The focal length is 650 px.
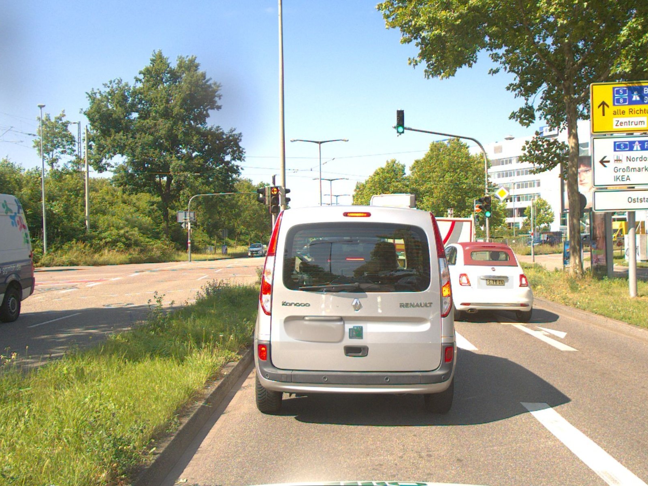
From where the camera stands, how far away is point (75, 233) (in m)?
47.7

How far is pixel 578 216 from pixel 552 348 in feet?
34.9

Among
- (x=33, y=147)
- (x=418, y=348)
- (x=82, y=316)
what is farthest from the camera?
(x=33, y=147)

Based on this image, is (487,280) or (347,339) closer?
(347,339)

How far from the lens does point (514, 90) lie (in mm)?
19709

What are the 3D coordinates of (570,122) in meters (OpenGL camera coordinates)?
(7.16, 3.36, -18.85)

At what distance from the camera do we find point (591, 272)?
62.7ft

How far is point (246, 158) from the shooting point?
247 feet

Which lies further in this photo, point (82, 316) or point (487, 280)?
point (82, 316)

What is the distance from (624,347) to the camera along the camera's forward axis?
379 inches

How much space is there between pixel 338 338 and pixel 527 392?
8.09ft

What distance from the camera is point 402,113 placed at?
23.7m

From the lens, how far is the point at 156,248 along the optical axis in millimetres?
57168

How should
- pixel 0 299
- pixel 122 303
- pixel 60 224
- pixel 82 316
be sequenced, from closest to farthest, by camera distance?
pixel 0 299, pixel 82 316, pixel 122 303, pixel 60 224

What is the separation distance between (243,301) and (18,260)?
5134 mm

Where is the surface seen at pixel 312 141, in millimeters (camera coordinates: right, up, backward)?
(-993, 8842, -59850)

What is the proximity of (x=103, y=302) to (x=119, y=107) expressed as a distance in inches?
2202

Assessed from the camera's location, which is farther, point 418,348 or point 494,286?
point 494,286

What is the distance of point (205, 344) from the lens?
800cm

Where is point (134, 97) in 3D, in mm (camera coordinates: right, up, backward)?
(-21093, 15428, -73207)

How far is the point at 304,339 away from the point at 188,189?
207ft

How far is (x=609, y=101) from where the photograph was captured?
15323 millimetres

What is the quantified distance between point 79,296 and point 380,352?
18.0 metres
